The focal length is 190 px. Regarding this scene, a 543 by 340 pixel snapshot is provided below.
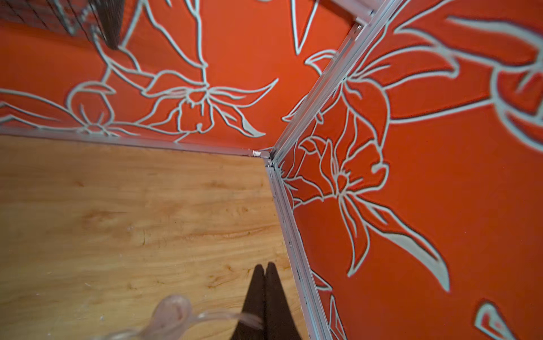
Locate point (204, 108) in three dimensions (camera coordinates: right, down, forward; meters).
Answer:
(-0.144, -0.125, 0.447)

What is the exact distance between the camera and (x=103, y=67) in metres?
0.331

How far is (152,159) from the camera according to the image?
1.405 feet

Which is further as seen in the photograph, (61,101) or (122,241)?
(61,101)

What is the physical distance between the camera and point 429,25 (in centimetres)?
27.8

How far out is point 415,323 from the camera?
28.0 centimetres

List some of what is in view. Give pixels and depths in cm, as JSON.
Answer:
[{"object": "bulb", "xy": [173, 312], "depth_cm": 30.2}]

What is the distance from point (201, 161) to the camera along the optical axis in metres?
0.479

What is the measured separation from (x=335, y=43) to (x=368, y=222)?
0.347 metres

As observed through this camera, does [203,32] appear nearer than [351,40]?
Yes

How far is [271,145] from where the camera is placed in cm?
61.4

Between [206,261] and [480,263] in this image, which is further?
[206,261]

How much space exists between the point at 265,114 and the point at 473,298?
1.537 feet

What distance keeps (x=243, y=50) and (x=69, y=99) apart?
340 millimetres

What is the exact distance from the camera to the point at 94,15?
0.276 meters

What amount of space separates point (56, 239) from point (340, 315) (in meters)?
0.522

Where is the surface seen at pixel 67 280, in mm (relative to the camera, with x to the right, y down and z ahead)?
(-284, 154, 272)

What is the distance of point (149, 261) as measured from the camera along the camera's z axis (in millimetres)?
325
